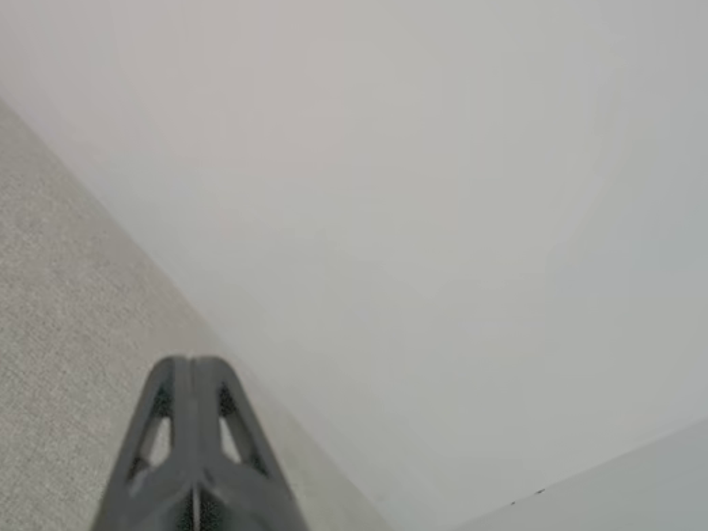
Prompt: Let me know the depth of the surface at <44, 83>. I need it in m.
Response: Depth: 0.577 metres.

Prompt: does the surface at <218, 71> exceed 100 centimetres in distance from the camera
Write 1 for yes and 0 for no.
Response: 0

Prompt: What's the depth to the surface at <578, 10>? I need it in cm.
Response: About 62.8 centimetres.

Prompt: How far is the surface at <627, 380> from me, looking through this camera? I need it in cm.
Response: 85.5 centimetres, roughly.

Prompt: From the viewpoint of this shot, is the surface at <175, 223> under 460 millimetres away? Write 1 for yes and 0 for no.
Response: 0

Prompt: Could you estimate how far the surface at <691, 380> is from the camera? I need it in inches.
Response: The depth is 34.2 inches.

